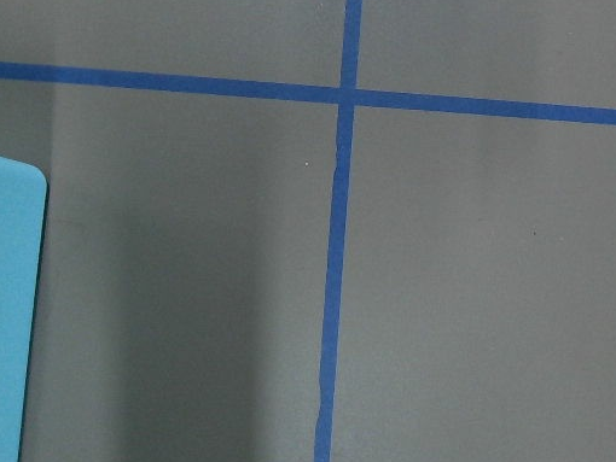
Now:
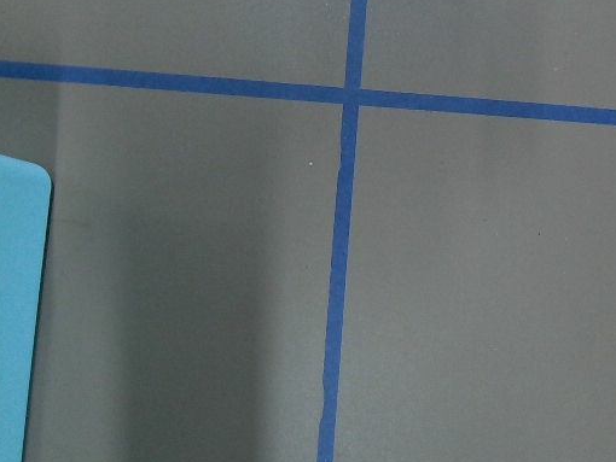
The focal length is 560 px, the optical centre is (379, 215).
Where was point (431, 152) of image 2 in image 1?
[427, 152]
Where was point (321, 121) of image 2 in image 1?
[317, 121]
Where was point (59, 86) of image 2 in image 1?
[55, 87]
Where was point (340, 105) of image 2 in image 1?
[335, 105]
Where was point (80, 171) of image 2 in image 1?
[75, 172]
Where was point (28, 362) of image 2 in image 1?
[24, 363]
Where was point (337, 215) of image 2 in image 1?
[333, 215]
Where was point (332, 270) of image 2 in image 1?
[328, 271]
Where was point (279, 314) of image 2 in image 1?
[275, 314]
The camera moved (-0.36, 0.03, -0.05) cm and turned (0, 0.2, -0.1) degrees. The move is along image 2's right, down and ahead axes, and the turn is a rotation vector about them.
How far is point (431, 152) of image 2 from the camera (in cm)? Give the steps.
In image 1: (427, 152)
Lens distortion: small
With the camera's turn undone = (427, 152) rotated by (0, -0.2, 0.1) degrees = (425, 152)
Parallax in x = 425 - 431 = -6 px, too small to triangulate
Estimated depth: about 35.5 cm
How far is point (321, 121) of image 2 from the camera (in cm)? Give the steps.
In image 1: (317, 121)
Lens distortion: small
With the camera's turn undone = (317, 121) rotated by (0, -0.2, 0.1) degrees = (315, 121)
Parallax in x = 315 - 321 = -6 px, too small to triangulate
Estimated depth: about 35.1 cm
